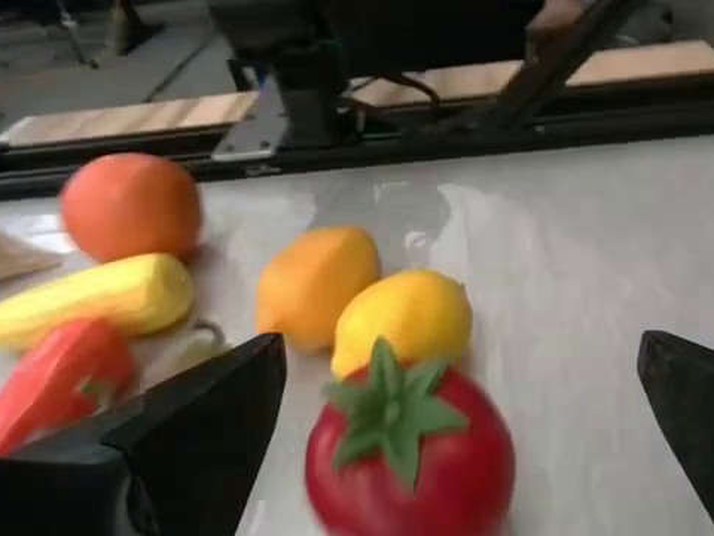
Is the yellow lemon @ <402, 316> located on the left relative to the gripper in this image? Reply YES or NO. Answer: YES
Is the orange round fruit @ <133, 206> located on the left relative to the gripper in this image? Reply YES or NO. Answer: YES
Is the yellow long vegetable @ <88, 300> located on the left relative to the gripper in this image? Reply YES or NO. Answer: YES
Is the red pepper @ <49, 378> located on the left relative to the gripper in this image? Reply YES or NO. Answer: YES
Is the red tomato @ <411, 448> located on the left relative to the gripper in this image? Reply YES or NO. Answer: YES
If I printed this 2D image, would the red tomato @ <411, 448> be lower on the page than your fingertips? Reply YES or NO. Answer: YES
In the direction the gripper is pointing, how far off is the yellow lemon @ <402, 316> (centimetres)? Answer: 7.6
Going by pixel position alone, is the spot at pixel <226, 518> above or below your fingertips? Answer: below
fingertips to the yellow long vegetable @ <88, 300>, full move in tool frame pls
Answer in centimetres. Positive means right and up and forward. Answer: -17.9, -4.1, 12.7
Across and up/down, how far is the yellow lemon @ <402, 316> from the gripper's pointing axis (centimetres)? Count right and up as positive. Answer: -1.7, -2.6
